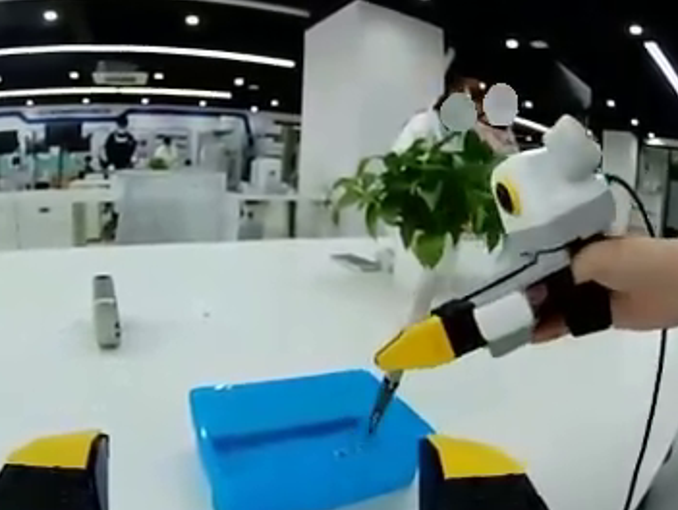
Q1. what depth is point (294, 68) at
No need to be exact.
A1. ~16 feet.

Q2. Please report the distance between the lens and point (37, 279). No need to be exact.
A2. ~2 feet.

Q3. Of the two, point (230, 250) and point (111, 149), which is closest to the camera?
A3. Point (230, 250).

